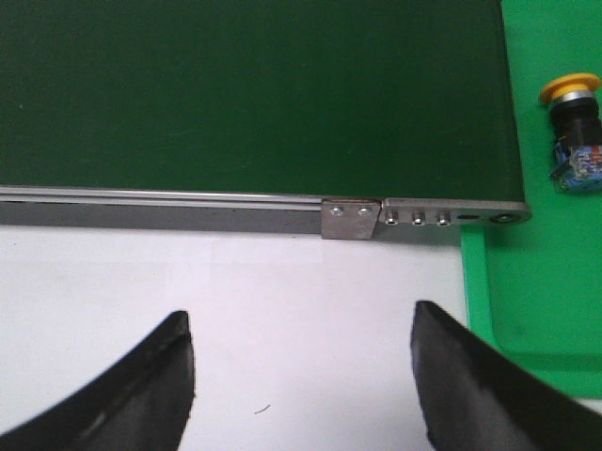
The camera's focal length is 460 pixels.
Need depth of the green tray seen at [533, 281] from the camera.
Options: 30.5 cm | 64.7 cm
30.5 cm
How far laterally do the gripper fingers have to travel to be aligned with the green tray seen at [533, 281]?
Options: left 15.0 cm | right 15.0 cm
right 15.0 cm
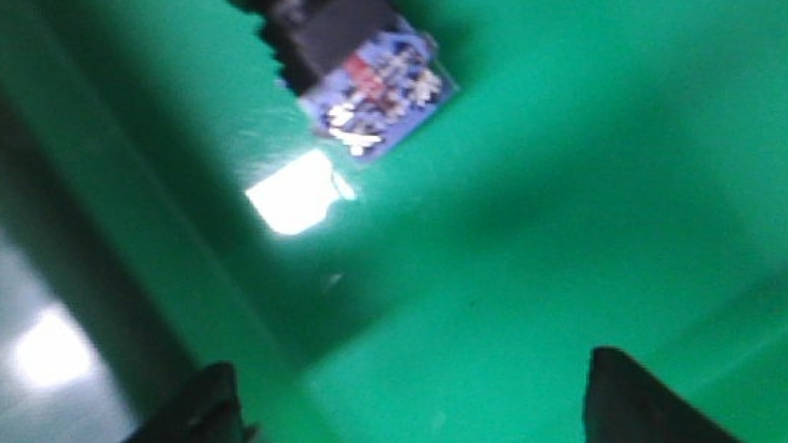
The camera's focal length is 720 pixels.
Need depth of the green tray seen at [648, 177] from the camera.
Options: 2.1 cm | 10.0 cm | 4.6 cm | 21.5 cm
21.5 cm
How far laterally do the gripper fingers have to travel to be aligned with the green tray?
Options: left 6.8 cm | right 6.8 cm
right 6.8 cm
